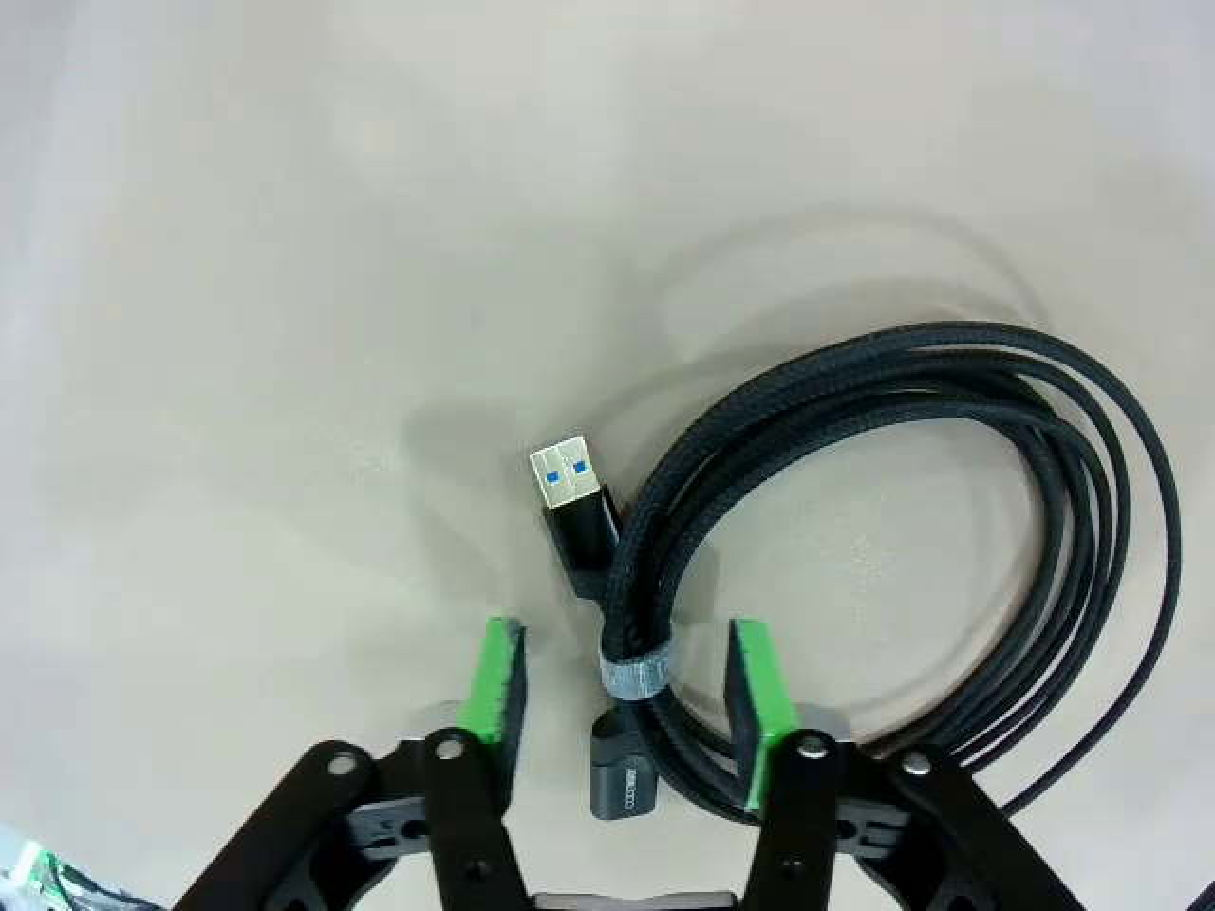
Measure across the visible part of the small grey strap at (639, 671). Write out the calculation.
Actual span ≈ 1.5 cm
Edge pixels: (603, 678), (670, 667)
Span in pixels = √((670 − 603)² + (678 − 667)²) = 68 px
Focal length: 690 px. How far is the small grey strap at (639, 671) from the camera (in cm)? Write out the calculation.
Depth = focal length × actual span ÷ span in pixels = 690 × 1.5 ÷ 68 = 15.2 cm
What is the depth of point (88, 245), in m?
0.12
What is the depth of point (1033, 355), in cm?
13.7
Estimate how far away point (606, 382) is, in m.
0.14
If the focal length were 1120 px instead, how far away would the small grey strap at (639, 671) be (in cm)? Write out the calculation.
Depth = focal length × actual span ÷ span in pixels = 1120 × 1.5 ÷ 68 = 24.7 cm
